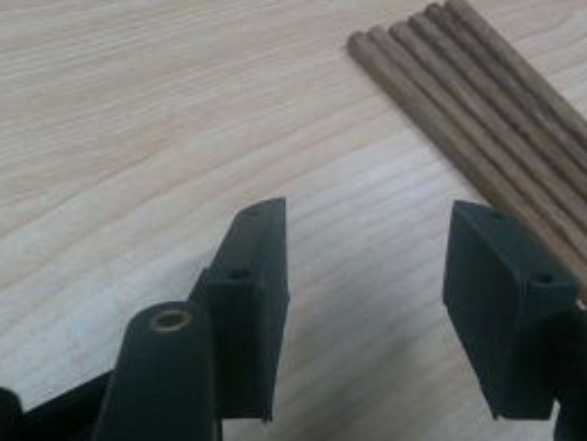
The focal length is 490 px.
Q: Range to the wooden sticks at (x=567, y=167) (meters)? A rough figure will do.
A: ~0.14m
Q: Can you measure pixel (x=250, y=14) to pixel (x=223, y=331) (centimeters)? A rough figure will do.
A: ~14cm
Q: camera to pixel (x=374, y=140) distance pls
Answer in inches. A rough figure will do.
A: ~6in
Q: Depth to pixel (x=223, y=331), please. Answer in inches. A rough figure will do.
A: ~3in
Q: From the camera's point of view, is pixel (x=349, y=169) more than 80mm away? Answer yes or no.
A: yes
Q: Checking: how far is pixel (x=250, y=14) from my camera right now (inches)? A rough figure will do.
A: ~7in
